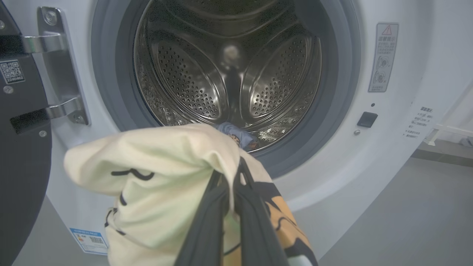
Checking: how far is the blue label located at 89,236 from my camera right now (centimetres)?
The blue label located at 89,236 sits about 37.2 centimetres away.
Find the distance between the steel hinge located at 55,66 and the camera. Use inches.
That's 7.8 inches.
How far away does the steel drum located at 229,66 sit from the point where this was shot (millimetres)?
It's 488 millimetres away.
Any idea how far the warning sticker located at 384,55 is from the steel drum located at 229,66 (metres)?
~0.351 metres
